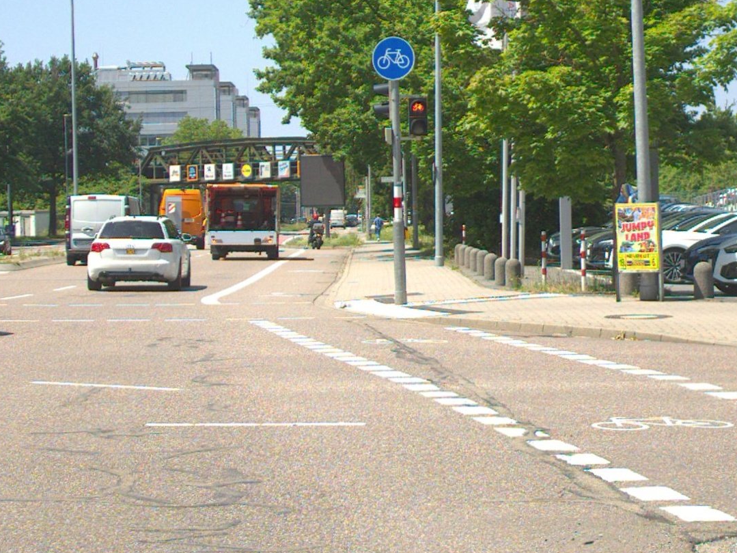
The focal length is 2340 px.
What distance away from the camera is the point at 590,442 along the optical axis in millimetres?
13969

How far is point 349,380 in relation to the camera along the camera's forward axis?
18764 mm

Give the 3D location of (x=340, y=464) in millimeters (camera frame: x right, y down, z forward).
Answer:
(-152, 1022, 12837)

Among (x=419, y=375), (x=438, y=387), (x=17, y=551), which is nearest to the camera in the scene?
(x=17, y=551)

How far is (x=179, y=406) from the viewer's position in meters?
16.4

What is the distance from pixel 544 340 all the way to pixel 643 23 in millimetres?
9589

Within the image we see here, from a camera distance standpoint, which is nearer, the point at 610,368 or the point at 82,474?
the point at 82,474

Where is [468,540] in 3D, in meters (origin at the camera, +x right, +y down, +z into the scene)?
(0.43, 1.13, 10.16)

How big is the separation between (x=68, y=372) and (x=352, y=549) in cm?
1040

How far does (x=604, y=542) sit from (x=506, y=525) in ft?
1.84

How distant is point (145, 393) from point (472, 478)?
573 centimetres

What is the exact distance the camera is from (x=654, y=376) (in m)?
18.7

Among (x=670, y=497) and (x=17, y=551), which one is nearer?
(x=17, y=551)

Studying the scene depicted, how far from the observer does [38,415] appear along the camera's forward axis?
623 inches

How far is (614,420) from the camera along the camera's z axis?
49.9 feet

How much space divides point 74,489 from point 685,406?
18.3 feet

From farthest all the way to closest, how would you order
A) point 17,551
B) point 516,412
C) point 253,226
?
point 253,226 > point 516,412 > point 17,551

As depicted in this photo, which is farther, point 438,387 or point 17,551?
point 438,387

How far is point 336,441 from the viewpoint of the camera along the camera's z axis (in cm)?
1401

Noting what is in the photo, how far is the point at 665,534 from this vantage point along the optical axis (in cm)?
1029

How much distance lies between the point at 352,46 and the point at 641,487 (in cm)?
5249

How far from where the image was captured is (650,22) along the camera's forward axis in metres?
34.5

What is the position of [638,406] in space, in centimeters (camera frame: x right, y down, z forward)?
(187, 89, 1615)
